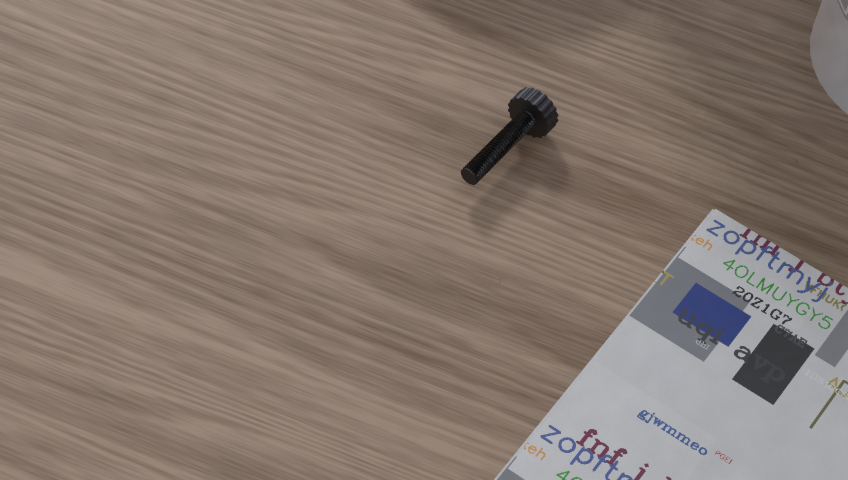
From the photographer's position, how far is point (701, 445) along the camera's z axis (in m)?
0.753

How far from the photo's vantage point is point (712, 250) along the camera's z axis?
802mm

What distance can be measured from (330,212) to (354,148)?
1.26 inches

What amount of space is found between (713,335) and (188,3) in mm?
251

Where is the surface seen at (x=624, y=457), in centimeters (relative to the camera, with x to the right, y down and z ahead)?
(6.9, 7.4, 74.7)

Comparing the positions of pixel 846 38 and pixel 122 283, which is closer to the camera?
pixel 122 283

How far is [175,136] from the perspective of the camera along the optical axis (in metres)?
0.829

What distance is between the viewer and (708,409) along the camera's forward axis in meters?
0.761

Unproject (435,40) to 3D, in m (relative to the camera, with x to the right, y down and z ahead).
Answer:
(0.005, -0.079, 0.869)

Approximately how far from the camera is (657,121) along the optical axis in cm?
85.5

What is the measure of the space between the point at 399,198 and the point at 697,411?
0.468ft

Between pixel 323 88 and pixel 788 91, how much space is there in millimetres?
185

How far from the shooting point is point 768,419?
761 millimetres

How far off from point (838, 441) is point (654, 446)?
6.5 cm

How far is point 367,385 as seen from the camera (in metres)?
0.773

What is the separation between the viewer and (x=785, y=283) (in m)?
0.796

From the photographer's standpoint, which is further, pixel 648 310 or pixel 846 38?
pixel 846 38

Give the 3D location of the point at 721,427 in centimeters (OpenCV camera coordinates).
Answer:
(10.3, 6.5, 75.8)

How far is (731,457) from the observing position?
751 millimetres

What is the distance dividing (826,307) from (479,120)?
0.504 ft
